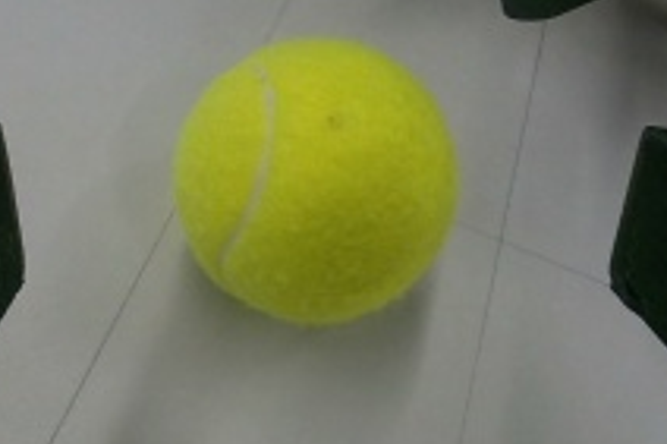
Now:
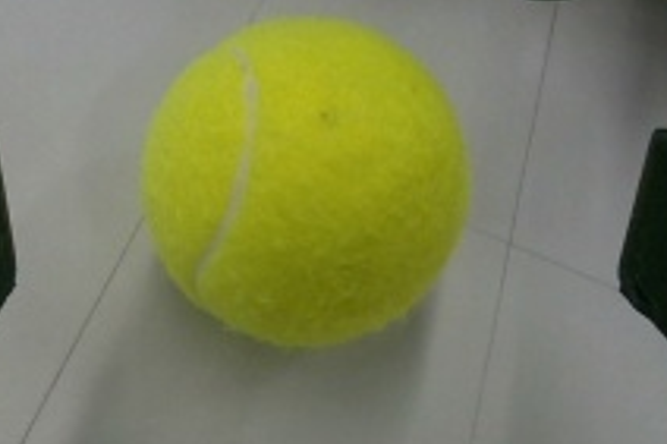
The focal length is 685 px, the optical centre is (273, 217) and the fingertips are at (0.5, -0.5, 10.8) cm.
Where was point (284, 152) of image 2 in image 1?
[298, 151]
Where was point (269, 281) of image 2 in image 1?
[284, 261]
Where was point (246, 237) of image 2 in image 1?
[266, 223]
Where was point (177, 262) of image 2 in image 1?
[205, 248]
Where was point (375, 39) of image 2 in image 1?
[376, 56]
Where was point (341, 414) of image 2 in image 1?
[347, 387]
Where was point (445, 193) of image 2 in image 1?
[435, 186]
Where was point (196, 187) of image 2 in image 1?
[223, 181]
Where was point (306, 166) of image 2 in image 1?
[316, 162]
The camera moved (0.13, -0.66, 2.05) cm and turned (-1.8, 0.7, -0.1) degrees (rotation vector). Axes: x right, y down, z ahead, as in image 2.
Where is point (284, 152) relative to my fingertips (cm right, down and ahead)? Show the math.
Match in image 1: (298, 151)
Lens distortion: small
Without the rotation = (298, 151) rotated by (1.8, -0.7, 0.1) degrees = (290, 129)
Disparity in y = 129 − 152 = -23 px
Pixels from centre = 129 − 217 = -88 px
Depth = (focal length × move down − pixels from centre × move ahead) / disparity = (685 × (-0.66) − (-88) × 2.05) / (-23) = (-452.1 − (-180.4)) / (-23) = -271.7 / (-23) = 11.8 cm
Right of the camera = (x − centre x) × depth / focal length = (284 − 273) × 11.8 / 685 = 0.2 cm
Down from the camera = (y − centre y) × depth / focal length = (152 − 217) × 11.8 / 685 = -1.1 cm
Offset = (right, down, depth) − fingertips = (0.2, -1.1, 11.8) − (0.5, -0.5, 10.8) = (-0.3, -0.6, 1.0) cm
Between the fingers? maybe
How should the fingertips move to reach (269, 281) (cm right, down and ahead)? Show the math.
Match in image 1: (284, 261)
Lens distortion: small
Without the rotation = (284, 261) rotated by (1.8, -0.7, 0.1) degrees = (276, 239)
Disparity in y = 239 − 281 = -42 px
Pixels from centre = 239 − 217 = 22 px
Depth = (focal length × move down − pixels from centre × move ahead) / disparity = (685 × (-0.66) − 22 × 2.05) / (-42) = (-452.1 − 45.1) / (-42) = -497.2 / (-42) = 11.8 cm
Right of the camera = (x − centre x) × depth / focal length = (269 − 273) × 11.8 / 685 = -0.1 cm
Down from the camera = (y − centre y) × depth / focal length = (281 − 217) × 11.8 / 685 = 1.1 cm
Offset = (right, down, depth) − fingertips = (-0.1, 1.1, 11.8) − (0.5, -0.5, 10.8) = (-0.6, 1.6, 1.0) cm
Between the fingers? no
